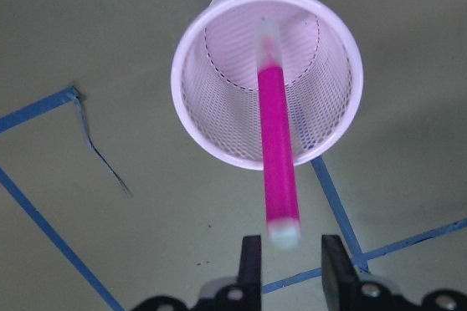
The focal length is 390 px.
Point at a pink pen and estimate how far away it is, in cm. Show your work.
Pixel: (279, 170)
Edges: (262, 136), (289, 133)
Apparent size = sqrt((289 - 262)^2 + (136 - 133)^2) = 27 px
True size: about 1.3 cm
Depth = focal length * true size / apparent size = 390 * 1.3 / 27 = 18.8 cm
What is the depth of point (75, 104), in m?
0.288
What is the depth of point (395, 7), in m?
0.264
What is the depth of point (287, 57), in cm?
27.2
